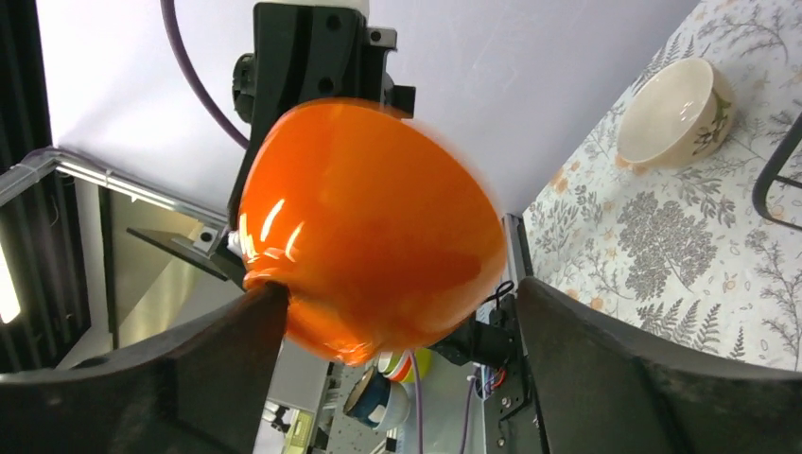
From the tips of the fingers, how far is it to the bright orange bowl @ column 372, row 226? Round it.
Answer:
About 3 cm
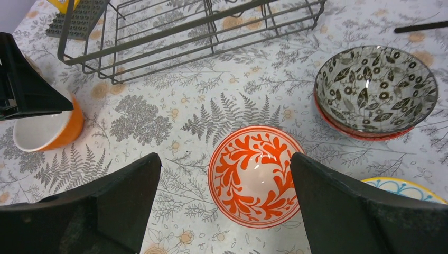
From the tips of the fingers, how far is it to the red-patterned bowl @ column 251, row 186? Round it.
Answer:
About 16 cm
